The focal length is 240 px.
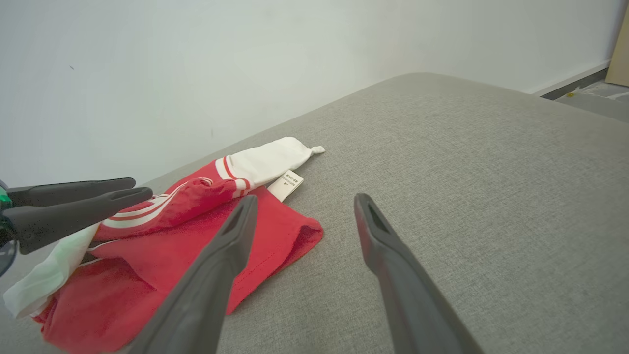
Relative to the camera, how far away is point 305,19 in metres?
0.529

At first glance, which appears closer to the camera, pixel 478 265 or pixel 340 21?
pixel 478 265

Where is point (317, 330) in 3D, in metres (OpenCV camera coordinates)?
(0.001, 0.089, 0.158)

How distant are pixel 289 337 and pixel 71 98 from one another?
0.708m

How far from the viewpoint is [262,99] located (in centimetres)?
59.9

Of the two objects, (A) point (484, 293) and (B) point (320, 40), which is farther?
(B) point (320, 40)

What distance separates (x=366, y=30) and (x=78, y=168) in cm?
79.3

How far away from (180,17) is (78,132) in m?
0.364

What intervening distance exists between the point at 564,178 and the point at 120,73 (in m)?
0.749

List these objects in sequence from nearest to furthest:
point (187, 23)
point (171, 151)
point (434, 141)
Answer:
point (434, 141)
point (187, 23)
point (171, 151)

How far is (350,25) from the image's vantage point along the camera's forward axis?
1.813 feet

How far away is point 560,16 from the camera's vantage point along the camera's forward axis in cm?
62.8

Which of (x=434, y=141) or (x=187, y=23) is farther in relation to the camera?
(x=187, y=23)

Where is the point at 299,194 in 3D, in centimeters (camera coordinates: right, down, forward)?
(-1.7, -0.2, 25.2)

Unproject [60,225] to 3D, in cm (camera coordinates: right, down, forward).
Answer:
(-16.4, 1.9, 14.7)

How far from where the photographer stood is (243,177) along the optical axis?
0.255 m

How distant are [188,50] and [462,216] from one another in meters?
0.613

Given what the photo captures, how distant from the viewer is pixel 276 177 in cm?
25.7

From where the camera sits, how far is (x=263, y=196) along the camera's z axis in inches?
9.42

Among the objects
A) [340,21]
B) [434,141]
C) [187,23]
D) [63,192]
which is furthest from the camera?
[340,21]

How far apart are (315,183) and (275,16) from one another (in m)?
0.465

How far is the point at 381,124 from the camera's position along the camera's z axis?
1.034 ft

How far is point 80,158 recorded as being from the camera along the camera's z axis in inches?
22.67
